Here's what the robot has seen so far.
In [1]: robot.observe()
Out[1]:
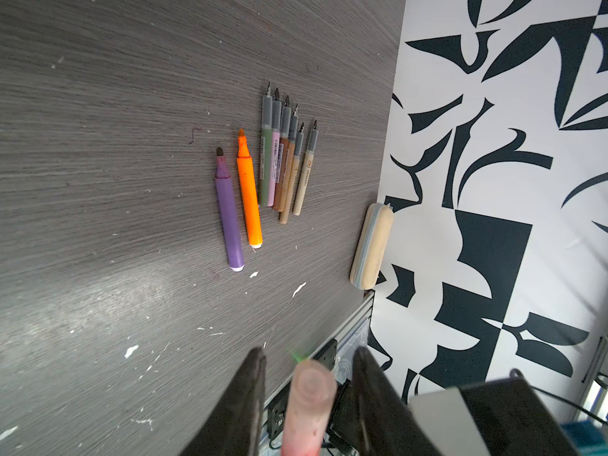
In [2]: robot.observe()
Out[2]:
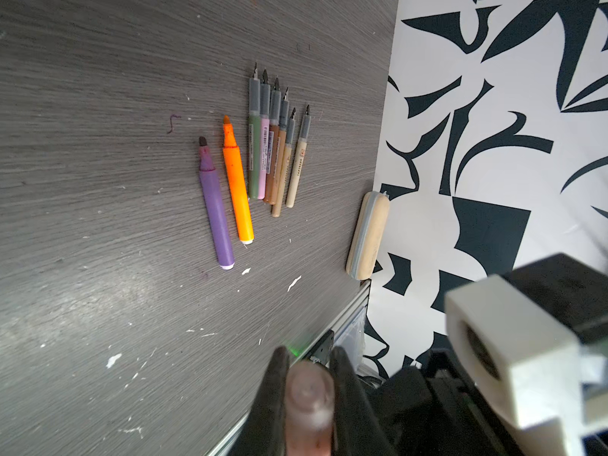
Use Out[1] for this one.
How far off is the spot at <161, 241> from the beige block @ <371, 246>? 41.3 cm
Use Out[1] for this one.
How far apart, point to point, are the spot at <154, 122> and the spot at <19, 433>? 21.7 cm
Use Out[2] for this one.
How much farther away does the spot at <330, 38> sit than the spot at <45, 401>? 15.1 cm
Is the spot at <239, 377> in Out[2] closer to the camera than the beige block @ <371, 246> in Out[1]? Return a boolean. true
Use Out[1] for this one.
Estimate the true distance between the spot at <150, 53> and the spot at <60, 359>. 21.3 cm
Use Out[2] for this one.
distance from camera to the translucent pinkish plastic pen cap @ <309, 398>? 7.0 cm
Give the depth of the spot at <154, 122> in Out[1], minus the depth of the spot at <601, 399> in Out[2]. 12.2 cm
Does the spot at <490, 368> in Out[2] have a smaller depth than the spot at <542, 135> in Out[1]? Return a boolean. true
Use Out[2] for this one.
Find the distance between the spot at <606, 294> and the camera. 7.1 cm
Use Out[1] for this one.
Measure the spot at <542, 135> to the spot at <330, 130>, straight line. 40.5 cm
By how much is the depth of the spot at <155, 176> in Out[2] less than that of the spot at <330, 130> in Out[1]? 18.4 cm
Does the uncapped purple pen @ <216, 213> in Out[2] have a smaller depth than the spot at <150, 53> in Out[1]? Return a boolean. false
